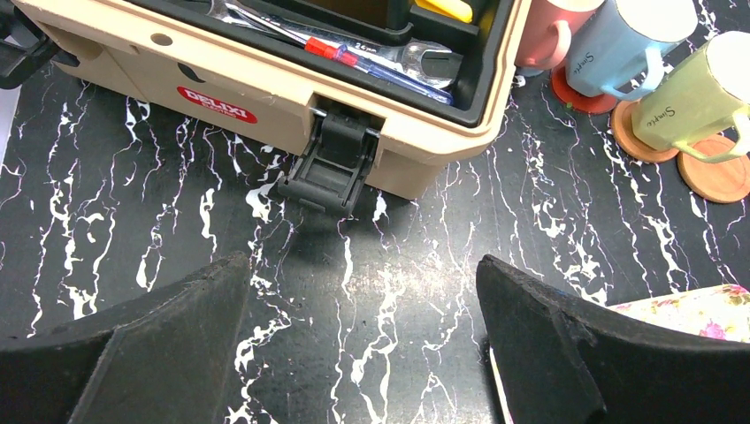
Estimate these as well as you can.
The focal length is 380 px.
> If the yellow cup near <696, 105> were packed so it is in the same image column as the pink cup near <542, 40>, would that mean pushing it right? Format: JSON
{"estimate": "no"}
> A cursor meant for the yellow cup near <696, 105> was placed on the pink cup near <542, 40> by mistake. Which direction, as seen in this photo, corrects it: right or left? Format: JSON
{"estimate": "right"}
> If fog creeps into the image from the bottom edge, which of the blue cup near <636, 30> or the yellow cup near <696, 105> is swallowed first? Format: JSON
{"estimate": "the yellow cup"}
